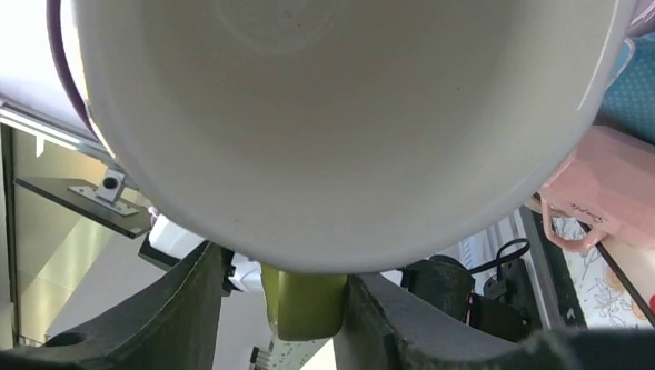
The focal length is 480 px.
Measured from the camera, the farther of point (180, 163) and point (48, 282) is point (48, 282).
Between point (608, 5) and point (238, 70), the more distant from the lens is point (238, 70).
Seen from the camera, point (87, 343) lies at a depth of 6.5 cm.
Looking through the camera, point (42, 161) is about 295.5 cm away.
Measured point to point, point (42, 161) and point (180, 163) are 340.2 cm apart.
